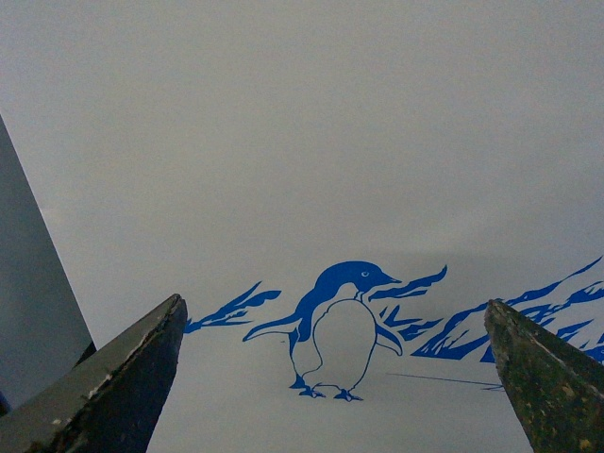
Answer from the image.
**Can you tell how far the spot at pixel (474,272) is from the camera (cm)? Format: JSON**
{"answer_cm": 21.1}

**Quick one: the spot at pixel (322,260) nearer the lens than the fridge at (283,141)? Format: JSON**
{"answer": false}

**Depth of the spot at pixel (76,228) from the viewer (cm)? Format: JSON**
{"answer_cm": 22.9}

**Does the printed penguin at (335,325) sit beyond the 36 centimetres mark from the camera? Format: JSON**
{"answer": false}

**Of the spot at pixel (218,238) and the spot at pixel (269,137), is the latter farther from the camera? Format: JSON**
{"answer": false}

**Please report the distance between the lens and the spot at pixel (391,103). Answer in cm. Format: JSON**
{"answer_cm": 17.6}

